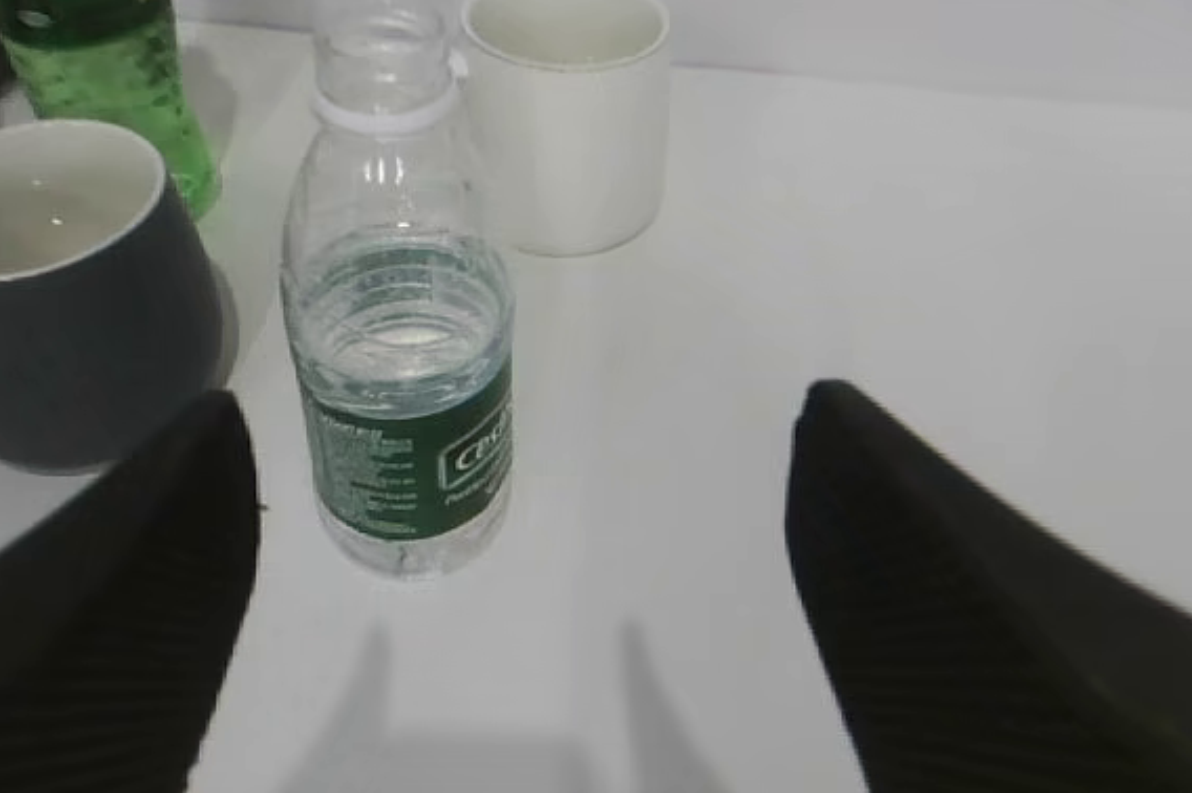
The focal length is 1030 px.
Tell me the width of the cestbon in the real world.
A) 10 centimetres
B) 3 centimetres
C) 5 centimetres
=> C)
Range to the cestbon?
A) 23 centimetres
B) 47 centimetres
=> A)
